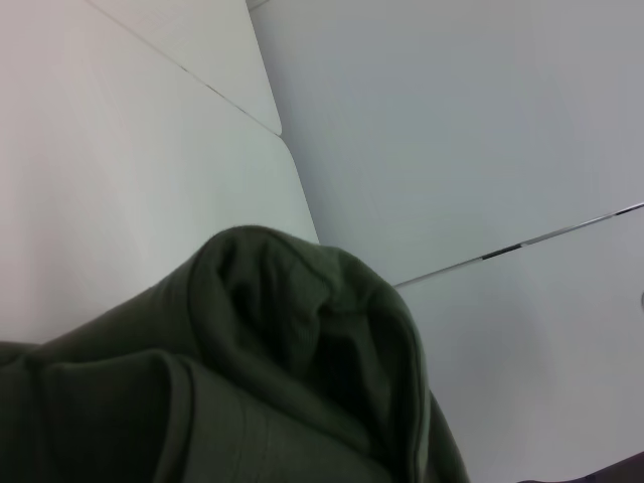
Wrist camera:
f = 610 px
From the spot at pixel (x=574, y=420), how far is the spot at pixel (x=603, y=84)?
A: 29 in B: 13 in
B
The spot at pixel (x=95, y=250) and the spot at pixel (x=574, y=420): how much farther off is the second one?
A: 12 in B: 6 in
A
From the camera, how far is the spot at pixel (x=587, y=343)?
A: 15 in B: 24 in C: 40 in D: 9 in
B
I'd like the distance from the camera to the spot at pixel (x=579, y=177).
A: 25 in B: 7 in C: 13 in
A
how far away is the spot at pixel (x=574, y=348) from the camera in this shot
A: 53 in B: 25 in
B
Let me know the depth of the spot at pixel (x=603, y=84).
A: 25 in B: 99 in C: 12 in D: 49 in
A
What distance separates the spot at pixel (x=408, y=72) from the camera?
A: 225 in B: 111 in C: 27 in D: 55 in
C
